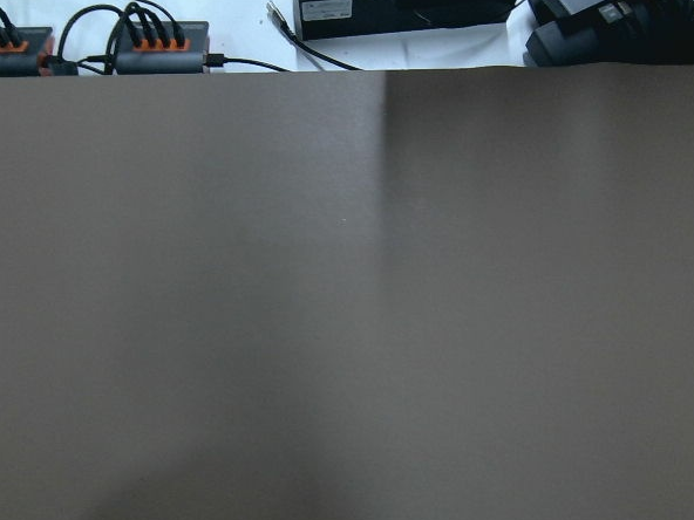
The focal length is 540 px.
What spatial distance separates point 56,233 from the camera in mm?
450

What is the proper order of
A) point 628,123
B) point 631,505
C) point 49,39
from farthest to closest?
point 49,39, point 628,123, point 631,505

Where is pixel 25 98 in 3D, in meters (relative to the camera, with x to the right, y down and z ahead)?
(-0.284, -0.142, 0.473)

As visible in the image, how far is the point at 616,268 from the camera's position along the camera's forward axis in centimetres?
44.9

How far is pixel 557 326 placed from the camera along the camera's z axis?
43.9cm

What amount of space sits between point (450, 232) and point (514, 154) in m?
0.089

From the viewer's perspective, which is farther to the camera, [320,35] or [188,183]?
[320,35]

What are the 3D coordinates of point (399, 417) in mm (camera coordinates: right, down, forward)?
(41, 123, 424)

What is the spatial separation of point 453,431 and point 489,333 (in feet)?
0.271

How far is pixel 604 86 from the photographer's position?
0.480m

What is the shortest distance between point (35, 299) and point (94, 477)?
0.151 meters

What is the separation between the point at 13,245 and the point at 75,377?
0.125 metres

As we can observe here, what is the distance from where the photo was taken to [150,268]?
445mm

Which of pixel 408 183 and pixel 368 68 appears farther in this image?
pixel 368 68

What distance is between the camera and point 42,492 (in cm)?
41.0

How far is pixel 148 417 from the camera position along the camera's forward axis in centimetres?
42.2

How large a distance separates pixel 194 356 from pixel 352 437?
0.462ft

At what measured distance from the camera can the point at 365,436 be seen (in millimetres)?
421

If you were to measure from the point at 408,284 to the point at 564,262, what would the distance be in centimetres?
13.0

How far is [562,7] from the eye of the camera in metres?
0.525

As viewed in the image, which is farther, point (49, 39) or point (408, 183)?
point (49, 39)

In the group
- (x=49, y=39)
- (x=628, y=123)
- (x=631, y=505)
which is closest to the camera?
(x=631, y=505)

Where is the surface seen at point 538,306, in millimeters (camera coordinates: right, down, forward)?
(155, 38, 442)
